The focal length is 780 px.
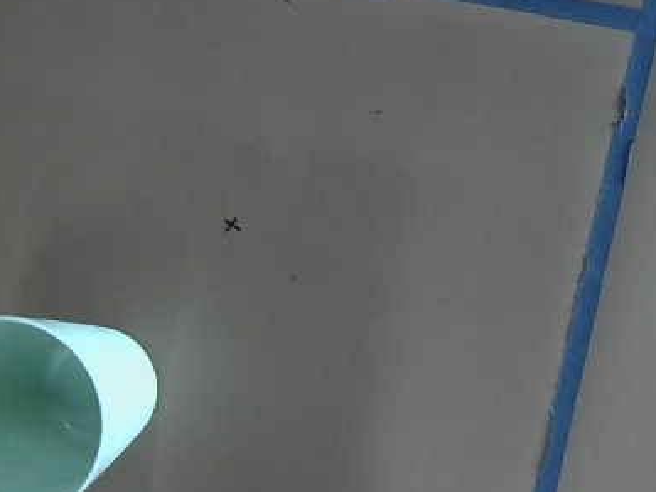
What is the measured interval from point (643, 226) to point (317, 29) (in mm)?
171

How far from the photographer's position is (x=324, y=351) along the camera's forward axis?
14.06 inches

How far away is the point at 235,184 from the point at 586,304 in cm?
16.8

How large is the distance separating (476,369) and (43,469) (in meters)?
0.192

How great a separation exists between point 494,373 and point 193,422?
14.2 cm

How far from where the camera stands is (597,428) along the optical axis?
340 mm

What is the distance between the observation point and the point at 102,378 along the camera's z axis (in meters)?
0.296

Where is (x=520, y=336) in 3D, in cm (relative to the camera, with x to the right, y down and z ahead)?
(8.7, 4.1, 34.5)

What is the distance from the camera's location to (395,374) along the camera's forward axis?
0.352m

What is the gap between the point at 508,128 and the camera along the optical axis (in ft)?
1.144

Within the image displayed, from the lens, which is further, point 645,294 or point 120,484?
point 120,484

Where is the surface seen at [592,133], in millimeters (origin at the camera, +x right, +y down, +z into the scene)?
(117, -50, 344)

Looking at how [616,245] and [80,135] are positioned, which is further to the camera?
[80,135]

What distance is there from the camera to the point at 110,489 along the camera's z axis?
36.9 cm

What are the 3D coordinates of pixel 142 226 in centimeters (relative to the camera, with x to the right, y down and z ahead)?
(-8.6, -0.9, 37.0)

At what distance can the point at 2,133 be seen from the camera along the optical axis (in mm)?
380

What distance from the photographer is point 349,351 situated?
0.356 metres

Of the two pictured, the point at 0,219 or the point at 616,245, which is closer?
the point at 616,245

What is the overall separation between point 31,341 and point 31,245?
0.176 feet

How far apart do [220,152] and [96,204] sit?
2.49 inches

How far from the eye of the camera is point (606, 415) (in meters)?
0.339
